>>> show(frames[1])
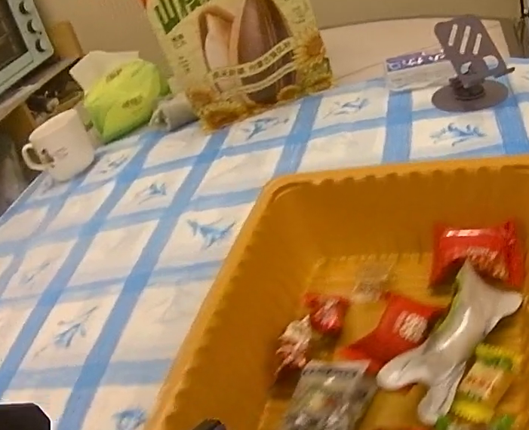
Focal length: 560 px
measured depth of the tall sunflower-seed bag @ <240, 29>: 694 mm
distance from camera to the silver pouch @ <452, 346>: 304 mm
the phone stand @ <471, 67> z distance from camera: 562 mm
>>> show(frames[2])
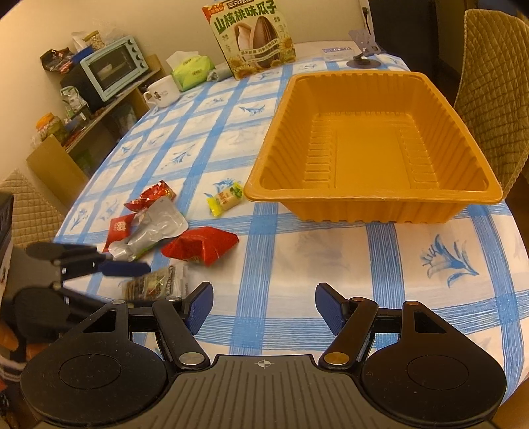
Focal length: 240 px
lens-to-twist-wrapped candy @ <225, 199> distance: 284 mm
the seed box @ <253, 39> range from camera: 518 mm
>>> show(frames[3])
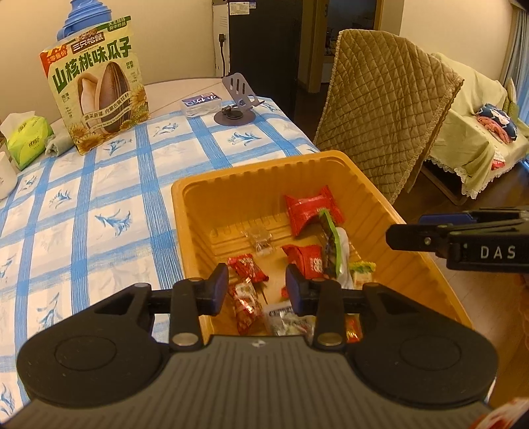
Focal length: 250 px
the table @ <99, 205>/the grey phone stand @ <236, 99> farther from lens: the grey phone stand
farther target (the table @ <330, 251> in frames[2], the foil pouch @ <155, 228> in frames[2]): the foil pouch
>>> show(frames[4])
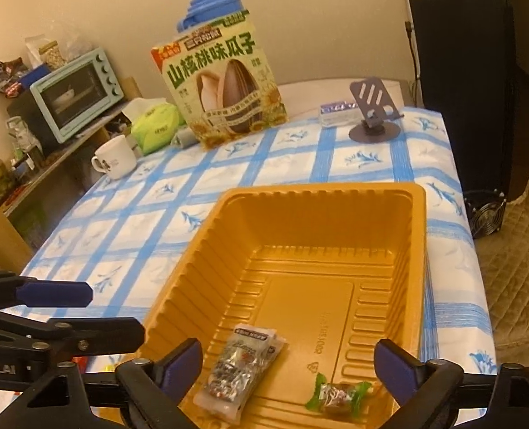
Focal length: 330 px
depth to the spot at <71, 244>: 595 mm
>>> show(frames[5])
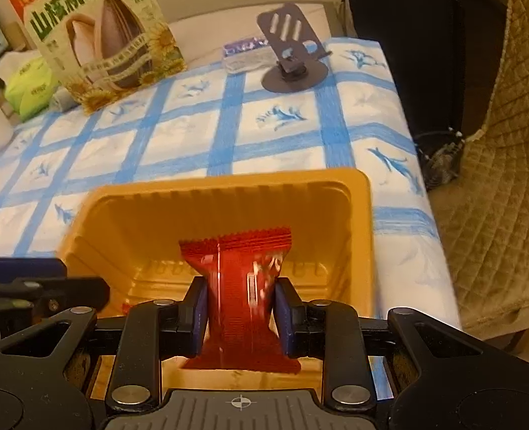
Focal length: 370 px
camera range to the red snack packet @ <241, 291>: 132 mm
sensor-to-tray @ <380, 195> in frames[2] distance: 158 mm
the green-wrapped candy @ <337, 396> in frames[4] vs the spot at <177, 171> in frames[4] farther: the spot at <177, 171> in frames[4]
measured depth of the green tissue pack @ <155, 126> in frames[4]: 809 mm
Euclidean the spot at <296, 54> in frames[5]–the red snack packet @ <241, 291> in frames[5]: 354 mm
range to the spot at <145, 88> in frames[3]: 656 mm
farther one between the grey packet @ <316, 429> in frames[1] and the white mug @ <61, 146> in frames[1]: the white mug
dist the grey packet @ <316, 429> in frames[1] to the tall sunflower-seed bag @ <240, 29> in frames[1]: 538 mm
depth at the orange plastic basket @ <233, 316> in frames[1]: 351 mm
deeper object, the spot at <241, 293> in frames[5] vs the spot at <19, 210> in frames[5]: the spot at <19, 210> in frames[5]
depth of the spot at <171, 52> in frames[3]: 924 mm
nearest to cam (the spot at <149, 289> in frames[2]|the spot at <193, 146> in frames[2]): the spot at <149, 289> in frames[2]
